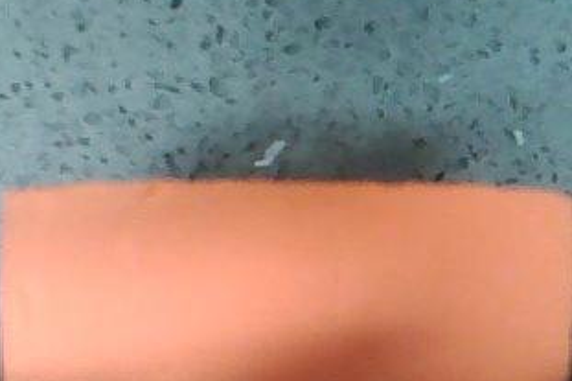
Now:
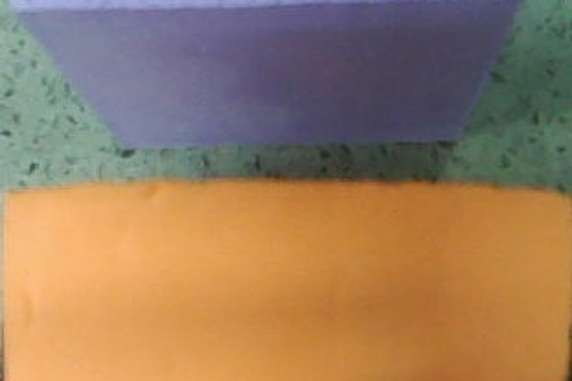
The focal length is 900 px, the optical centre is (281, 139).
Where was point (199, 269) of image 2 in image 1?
moved
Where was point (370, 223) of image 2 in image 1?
moved
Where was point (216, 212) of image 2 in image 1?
moved
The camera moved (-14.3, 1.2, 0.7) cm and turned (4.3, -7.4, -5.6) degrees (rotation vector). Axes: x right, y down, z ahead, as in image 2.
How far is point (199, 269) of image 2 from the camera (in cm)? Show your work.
In image 1: it moved, so can't triangulate
Depth by eye ≈ 8.7 cm
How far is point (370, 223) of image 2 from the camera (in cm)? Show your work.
In image 1: it moved, so can't triangulate
Depth by eye ≈ 8.8 cm
